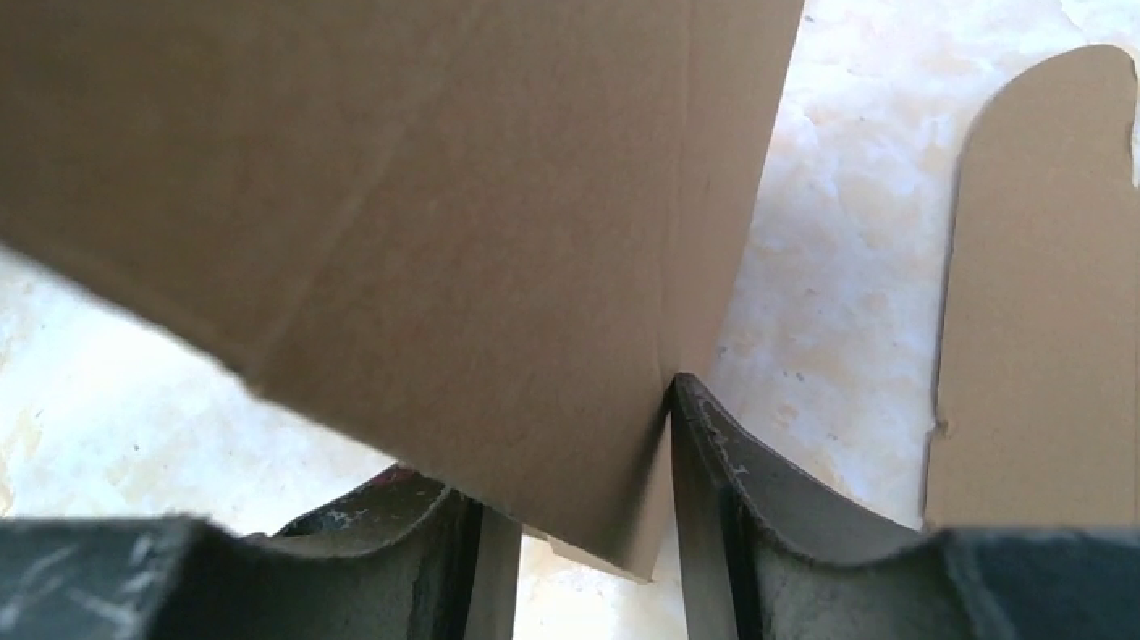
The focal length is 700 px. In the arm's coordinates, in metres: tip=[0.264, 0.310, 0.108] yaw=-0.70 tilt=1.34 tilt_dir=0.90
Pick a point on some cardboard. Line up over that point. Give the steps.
Cardboard: pixel (1123, 393)
Going straight down, the gripper lands at: (602, 388)
Offset right in the picture: about 0.153 m
Offset up in the picture: about 0.022 m
Picture right, in the arm's axes = (cos(yaw), sin(yaw)) = (cos(-0.70), sin(-0.70)) = (0.765, -0.644)
Picture up, in the arm's axes = (-sin(yaw), cos(yaw)) = (0.644, 0.765)
Move = offset right * picture right + offset up * picture up = 0.153 * (0.765, -0.644) + 0.022 * (0.644, 0.765) = (0.131, -0.082) m
Goal = tip + move = (0.264, 0.310) + (0.131, -0.082) = (0.395, 0.228) m
Length of the move = sqrt(0.131^2 + (-0.082)^2) = 0.155 m
Lined up before the move (within 0.02 m)? 0.155 >= 0.02, so no
